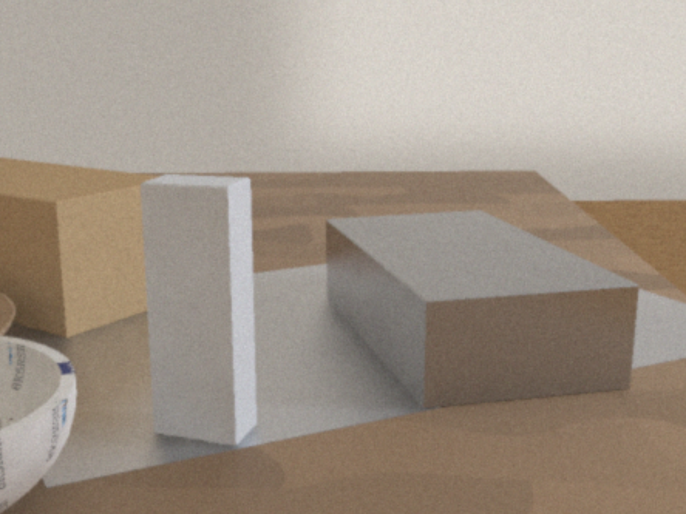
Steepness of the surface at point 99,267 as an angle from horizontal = 90 deg
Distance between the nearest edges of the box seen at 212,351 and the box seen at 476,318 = 75 mm
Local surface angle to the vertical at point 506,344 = 0 deg
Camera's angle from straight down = 76 deg
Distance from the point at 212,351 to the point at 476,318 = 119 mm
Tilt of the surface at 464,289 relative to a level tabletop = 1 deg
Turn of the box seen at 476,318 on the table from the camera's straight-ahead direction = 15 deg
